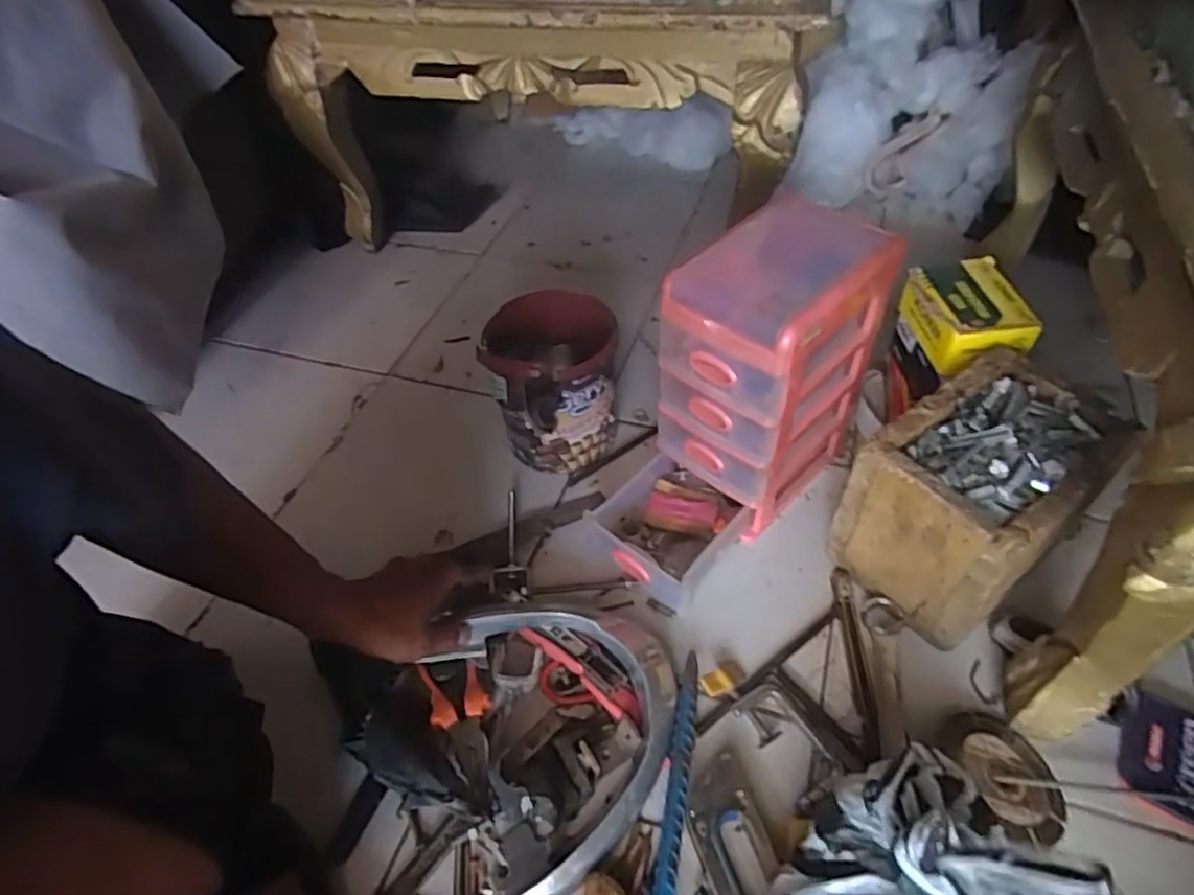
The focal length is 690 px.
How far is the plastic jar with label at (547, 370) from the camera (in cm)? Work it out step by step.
Edges: (547, 290), (547, 473)
True size ≈ 20.5 cm
Size in the image = 473 - 290 = 183 px
Depth = focal length · true size / size in the image = 690 · 20.5 / 183 = 77.3 cm
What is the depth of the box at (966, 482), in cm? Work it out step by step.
Edges: (1059, 382), (868, 591)
True size ≈ 25.4 cm
Size in the image = √((1059 - 868)² + (591 - 382)²) = 283 px
Depth = focal length · true size / size in the image = 690 · 25.4 / 283 = 61.9 cm
